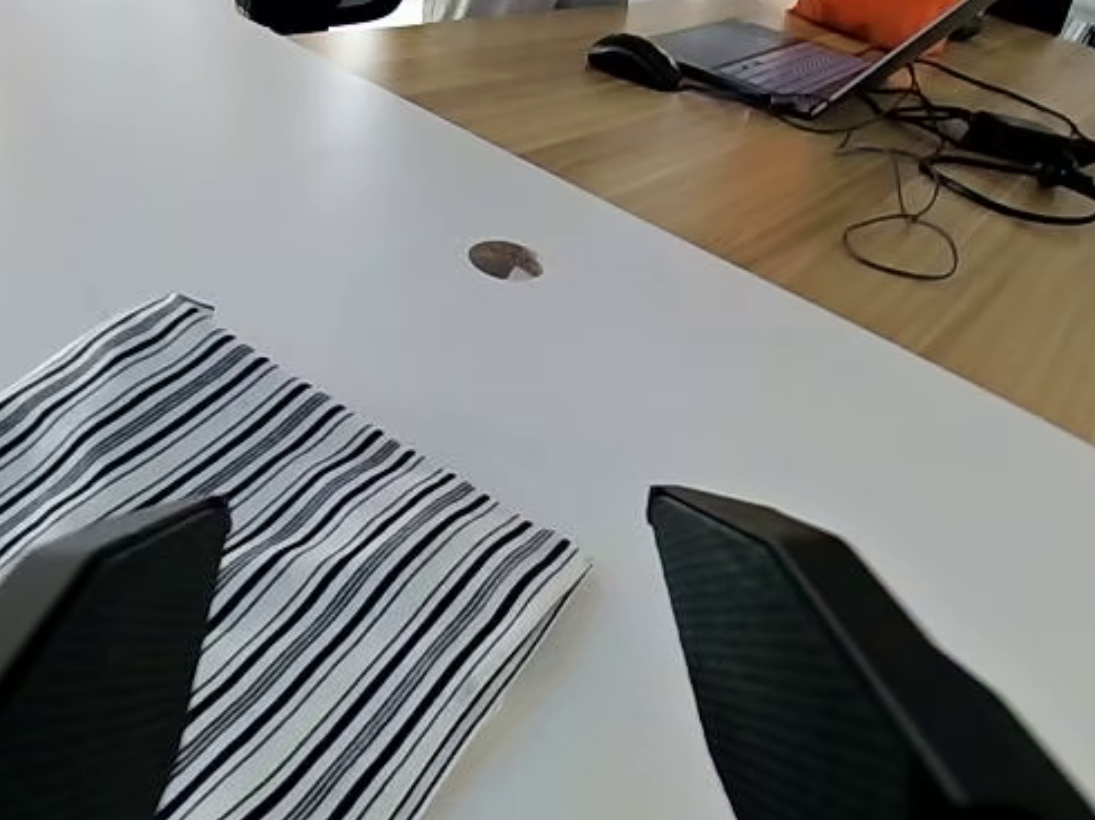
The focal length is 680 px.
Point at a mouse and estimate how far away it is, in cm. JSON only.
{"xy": [633, 56], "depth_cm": 67.2}
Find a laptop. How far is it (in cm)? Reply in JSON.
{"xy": [787, 72], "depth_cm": 72.9}
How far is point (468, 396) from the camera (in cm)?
30.5
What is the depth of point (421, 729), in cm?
20.1
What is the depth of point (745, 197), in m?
0.502
